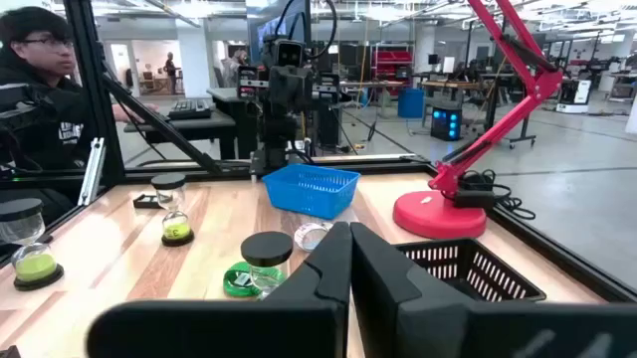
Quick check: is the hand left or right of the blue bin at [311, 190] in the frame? Right.
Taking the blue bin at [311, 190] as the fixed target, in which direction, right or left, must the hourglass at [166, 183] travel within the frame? Right.
